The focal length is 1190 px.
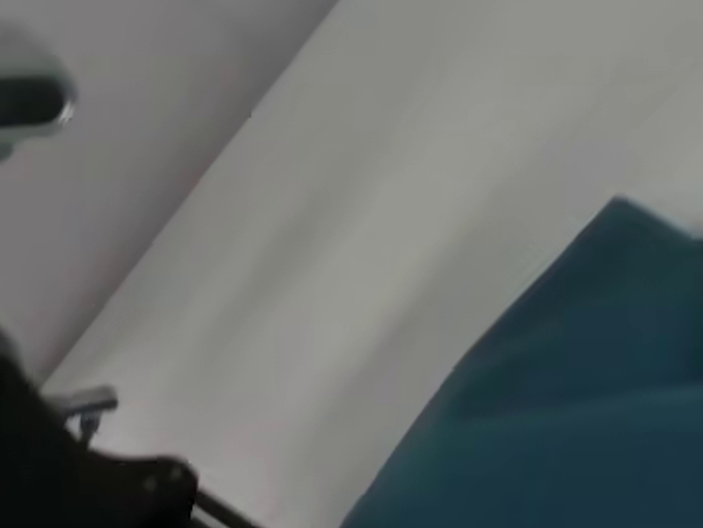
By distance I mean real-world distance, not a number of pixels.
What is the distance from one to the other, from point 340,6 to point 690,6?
14.49 inches

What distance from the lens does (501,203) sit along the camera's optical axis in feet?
1.700

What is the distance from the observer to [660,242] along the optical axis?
408mm

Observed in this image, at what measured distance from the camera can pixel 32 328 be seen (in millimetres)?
839

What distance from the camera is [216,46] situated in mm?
893

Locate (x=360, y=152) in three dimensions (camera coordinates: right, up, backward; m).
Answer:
(0.005, 0.062, -0.659)

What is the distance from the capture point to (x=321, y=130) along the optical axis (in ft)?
2.374

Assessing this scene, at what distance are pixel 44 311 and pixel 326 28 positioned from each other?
0.938 feet

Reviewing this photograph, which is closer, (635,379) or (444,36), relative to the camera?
(635,379)

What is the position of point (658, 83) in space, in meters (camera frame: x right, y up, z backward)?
(0.122, 0.072, -0.488)

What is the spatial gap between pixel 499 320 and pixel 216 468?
0.179 meters

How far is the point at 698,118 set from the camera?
0.454 m

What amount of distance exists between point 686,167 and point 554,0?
18.6cm

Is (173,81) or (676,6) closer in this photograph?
(676,6)

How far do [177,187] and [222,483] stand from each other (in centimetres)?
40.0

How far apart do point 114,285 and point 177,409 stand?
11.04 inches

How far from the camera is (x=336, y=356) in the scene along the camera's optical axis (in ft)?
1.772

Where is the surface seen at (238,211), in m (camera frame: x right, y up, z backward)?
(-0.070, 0.033, -0.740)

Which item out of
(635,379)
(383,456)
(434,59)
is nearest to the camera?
(635,379)

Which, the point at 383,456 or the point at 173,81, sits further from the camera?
the point at 173,81

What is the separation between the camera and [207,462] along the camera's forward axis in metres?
0.568

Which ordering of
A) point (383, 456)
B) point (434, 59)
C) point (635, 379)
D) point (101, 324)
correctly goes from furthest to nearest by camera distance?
point (101, 324) > point (434, 59) > point (383, 456) > point (635, 379)

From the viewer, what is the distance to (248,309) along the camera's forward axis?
2.106 feet
